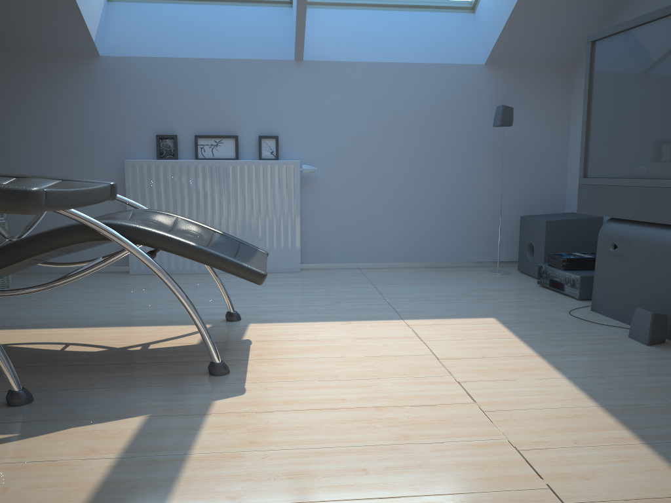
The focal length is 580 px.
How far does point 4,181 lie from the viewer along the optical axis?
1566 millimetres

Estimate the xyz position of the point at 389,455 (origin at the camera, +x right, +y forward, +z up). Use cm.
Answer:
(14, 149, -52)

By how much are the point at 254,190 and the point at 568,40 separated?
2428 mm

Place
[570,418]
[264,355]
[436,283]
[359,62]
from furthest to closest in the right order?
[359,62] > [436,283] > [264,355] > [570,418]

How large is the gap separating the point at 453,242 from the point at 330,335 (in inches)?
82.6

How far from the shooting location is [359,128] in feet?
13.9

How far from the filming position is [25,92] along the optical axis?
3.95 metres

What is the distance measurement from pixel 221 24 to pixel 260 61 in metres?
0.43

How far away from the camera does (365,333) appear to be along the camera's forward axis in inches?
103

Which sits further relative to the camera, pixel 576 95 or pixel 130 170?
pixel 576 95

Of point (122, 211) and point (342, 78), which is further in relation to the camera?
point (342, 78)

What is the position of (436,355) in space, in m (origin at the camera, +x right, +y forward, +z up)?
(0.40, 2.30, -0.41)

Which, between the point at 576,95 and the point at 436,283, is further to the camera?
the point at 576,95

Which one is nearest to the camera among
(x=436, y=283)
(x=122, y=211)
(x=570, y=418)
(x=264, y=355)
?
(x=570, y=418)

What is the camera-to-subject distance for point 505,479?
4.51 ft

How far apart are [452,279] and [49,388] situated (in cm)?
267

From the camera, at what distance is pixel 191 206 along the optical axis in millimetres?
4049

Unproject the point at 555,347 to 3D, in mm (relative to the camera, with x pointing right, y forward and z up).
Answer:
(914, 2415, -399)

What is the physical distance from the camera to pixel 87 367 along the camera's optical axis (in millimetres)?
2152

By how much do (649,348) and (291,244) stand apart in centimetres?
243

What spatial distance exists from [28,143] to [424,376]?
332 centimetres

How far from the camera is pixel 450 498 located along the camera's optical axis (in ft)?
4.26

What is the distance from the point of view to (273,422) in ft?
5.54
